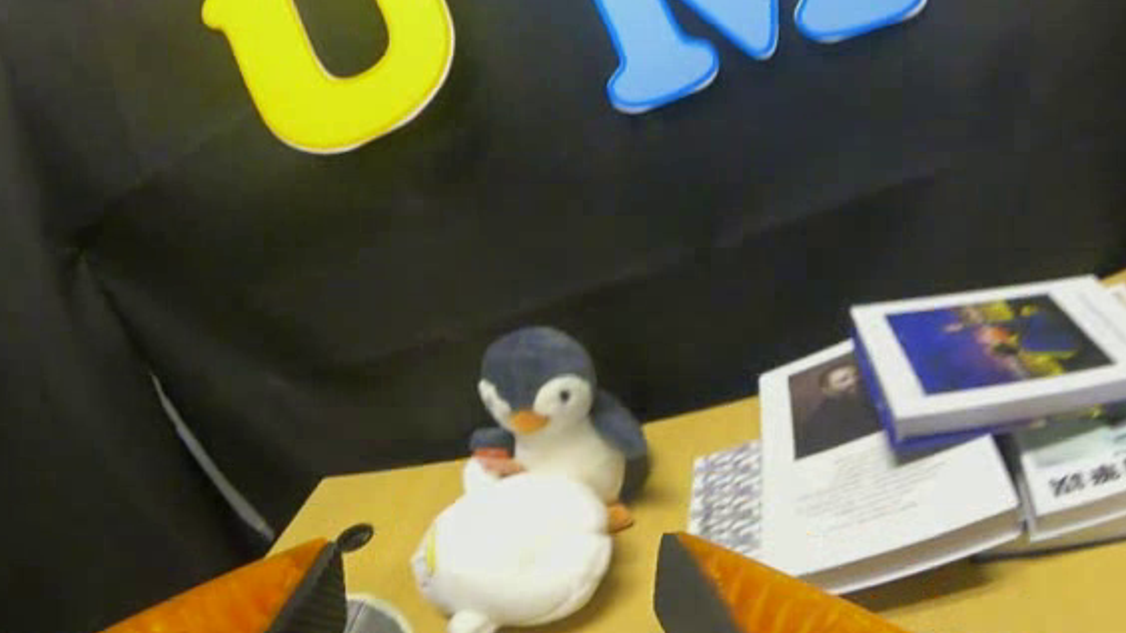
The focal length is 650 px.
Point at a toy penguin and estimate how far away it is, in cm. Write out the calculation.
Position in the image: (562, 430)
Opposite edges: (481, 399), (646, 448)
Span in pixels = √((646 - 481)² + (448 - 399)²) = 172 px
Real span ≈ 14.9 cm
Depth = focal length × real span / span in pixels = 650 × 14.9 / 172 = 56.3 cm
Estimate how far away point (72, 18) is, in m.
0.845
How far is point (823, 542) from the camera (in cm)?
34.5
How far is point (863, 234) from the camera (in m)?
0.586
